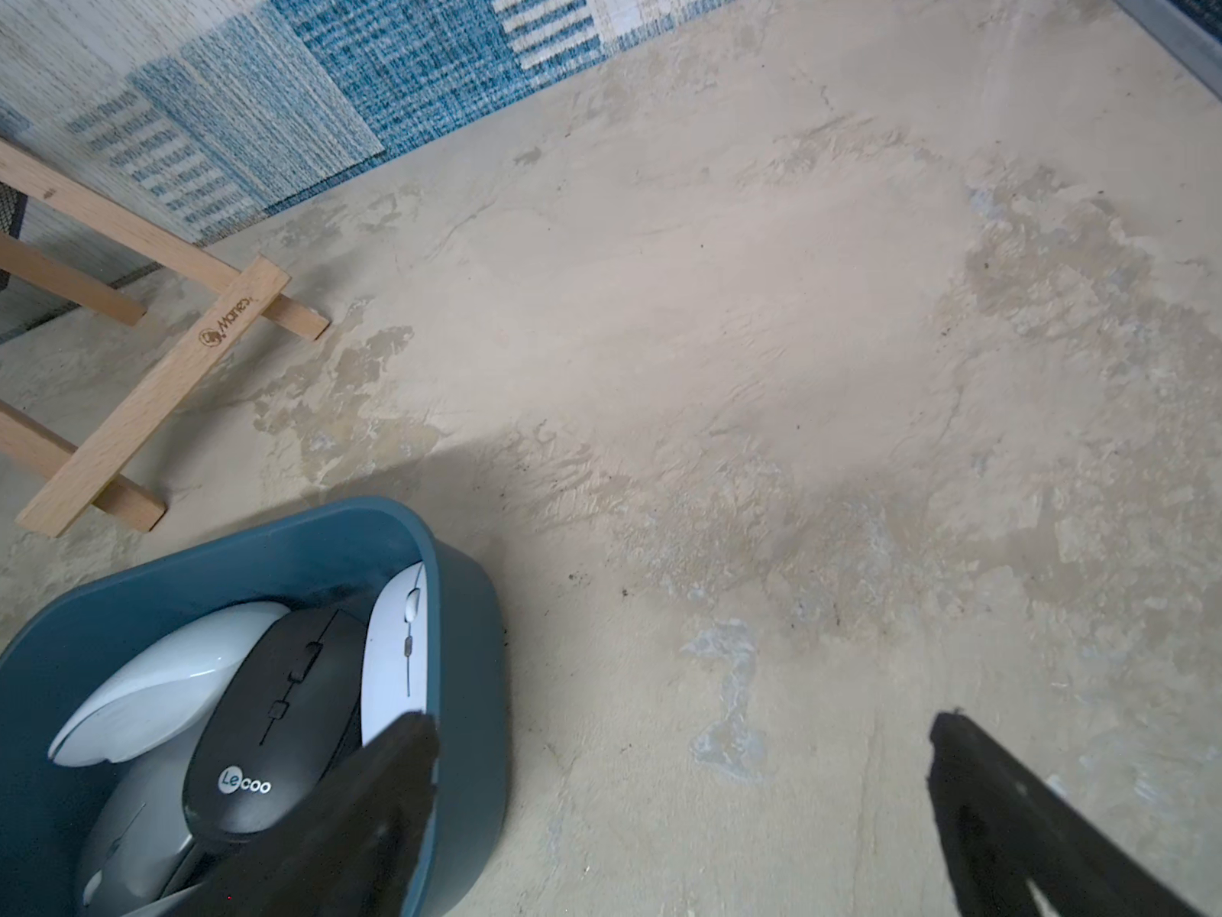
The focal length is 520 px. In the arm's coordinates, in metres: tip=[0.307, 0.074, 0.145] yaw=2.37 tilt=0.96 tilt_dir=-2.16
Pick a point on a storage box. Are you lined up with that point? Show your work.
Storage box: pixel (327, 555)
Where the gripper would land if it went straight down: (769, 743)
Offset right in the picture ~ -0.205 m
Offset up in the picture ~ 0.074 m
Picture right, in the arm's axes = (cos(yaw), sin(yaw)) = (cos(2.37), sin(2.37)) = (-0.717, 0.697)
Picture up, in the arm's axes = (-sin(yaw), cos(yaw)) = (-0.697, -0.717)
Move = offset right * picture right + offset up * picture up = -0.205 * (-0.717, 0.697) + 0.074 * (-0.697, -0.717) = (0.095, -0.196) m
Goal = tip + move = (0.307, 0.074) + (0.095, -0.196) = (0.402, -0.122) m
Length of the move = sqrt(0.095**2 + (-0.196)**2) = 0.218 m
Lined up (within 0.02 m)? 0.218 >= 0.02, so no
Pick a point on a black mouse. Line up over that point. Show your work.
Black mouse: pixel (281, 730)
Where the gripper would land if it went straight down: (769, 743)
Offset right in the picture ~ -0.209 m
Offset up in the picture ~ 0.002 m
Picture right, in the arm's axes = (cos(yaw), sin(yaw)) = (cos(2.37), sin(2.37)) = (-0.717, 0.697)
Picture up, in the arm's axes = (-sin(yaw), cos(yaw)) = (-0.697, -0.717)
Move = offset right * picture right + offset up * picture up = -0.209 * (-0.717, 0.697) + 0.002 * (-0.697, -0.717) = (0.148, -0.147) m
Goal = tip + move = (0.307, 0.074) + (0.148, -0.147) = (0.455, -0.073) m
Length of the move = sqrt(0.148**2 + (-0.147)**2) = 0.209 m
Lined up to begin with (within 0.02 m)? 0.209 >= 0.02, so no
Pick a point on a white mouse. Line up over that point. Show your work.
White mouse: pixel (164, 689)
Where the gripper would land if it went straight down: (769, 743)
Offset right in the picture ~ -0.267 m
Offset up in the picture ~ 0.018 m
Picture right, in the arm's axes = (cos(yaw), sin(yaw)) = (cos(2.37), sin(2.37)) = (-0.717, 0.697)
Picture up, in the arm's axes = (-sin(yaw), cos(yaw)) = (-0.697, -0.717)
Move = offset right * picture right + offset up * picture up = -0.267 * (-0.717, 0.697) + 0.018 * (-0.697, -0.717) = (0.179, -0.199) m
Goal = tip + move = (0.307, 0.074) + (0.179, -0.199) = (0.486, -0.125) m
Length of the move = sqrt(0.179**2 + (-0.199)**2) = 0.268 m
Lined up to begin with (within 0.02 m)? 0.268 >= 0.02, so no
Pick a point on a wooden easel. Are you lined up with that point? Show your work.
Wooden easel: pixel (82, 472)
Where the gripper would land if it went straight down: (769, 743)
Offset right in the picture ~ -0.387 m
Offset up in the picture ~ 0.128 m
Picture right, in the arm's axes = (cos(yaw), sin(yaw)) = (cos(2.37), sin(2.37)) = (-0.717, 0.697)
Picture up, in the arm's axes = (-sin(yaw), cos(yaw)) = (-0.697, -0.717)
Move = offset right * picture right + offset up * picture up = -0.387 * (-0.717, 0.697) + 0.128 * (-0.697, -0.717) = (0.188, -0.362) m
Goal = tip + move = (0.307, 0.074) + (0.188, -0.362) = (0.495, -0.288) m
Length of the move = sqrt(0.188**2 + (-0.362)**2) = 0.408 m
Lined up (within 0.02 m)? 0.408 >= 0.02, so no
